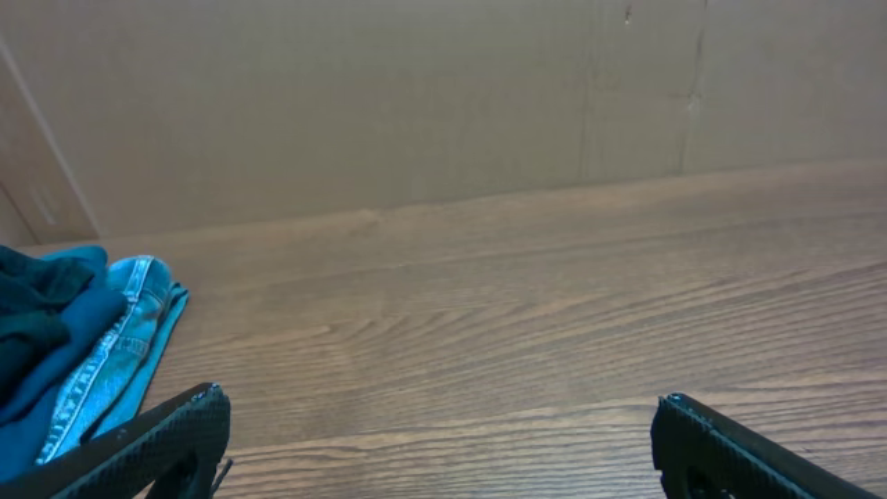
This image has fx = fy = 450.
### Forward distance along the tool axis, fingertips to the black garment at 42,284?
Looks like 20.5cm.

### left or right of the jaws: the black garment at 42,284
From what I can see, left.

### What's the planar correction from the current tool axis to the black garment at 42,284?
It's 28.9cm to the left and 9.1cm down.

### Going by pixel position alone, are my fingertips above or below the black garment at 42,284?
The fingertips appear below the black garment at 42,284 in the frame.

